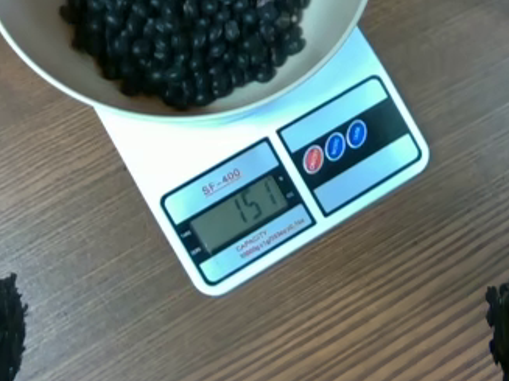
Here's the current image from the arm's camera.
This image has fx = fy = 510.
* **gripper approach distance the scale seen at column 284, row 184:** 17 cm.
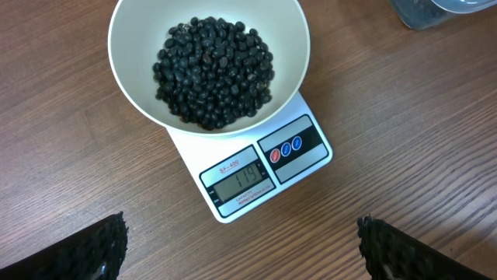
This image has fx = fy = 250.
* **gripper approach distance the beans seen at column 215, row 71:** 19 cm.
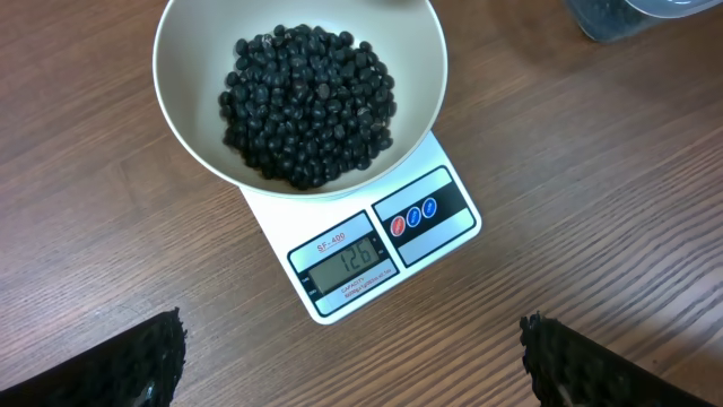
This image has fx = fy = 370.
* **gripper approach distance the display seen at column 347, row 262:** 16 cm.
